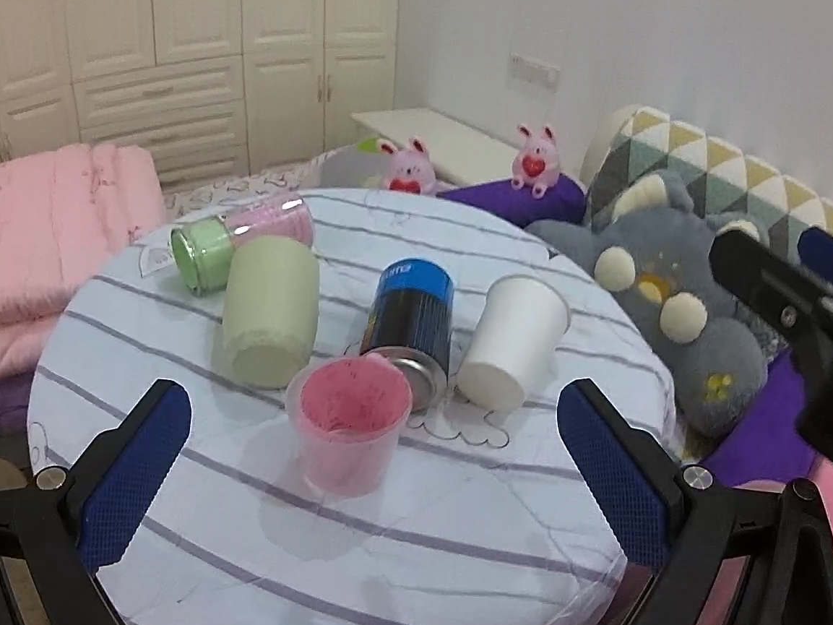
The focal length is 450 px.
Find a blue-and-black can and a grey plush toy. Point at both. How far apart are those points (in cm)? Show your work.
Blue-and-black can: pixel (410, 319), depth ≈ 29.1 cm
Grey plush toy: pixel (647, 253), depth ≈ 73.9 cm
Gap across the image ≈ 50.7 cm
Depth gap = 73.9 − 29.1 = 44.8 cm
Straight-line distance = √(gap across the image² + depth gap²) = √(50.7² + 44.8²) = 67.7 cm
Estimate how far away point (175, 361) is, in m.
0.322
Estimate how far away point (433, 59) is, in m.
1.851
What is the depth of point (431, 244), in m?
0.484
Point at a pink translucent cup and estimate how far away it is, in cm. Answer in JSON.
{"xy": [350, 407], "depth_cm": 26.8}
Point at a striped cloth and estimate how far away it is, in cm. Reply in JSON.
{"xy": [278, 600], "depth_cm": 17.6}
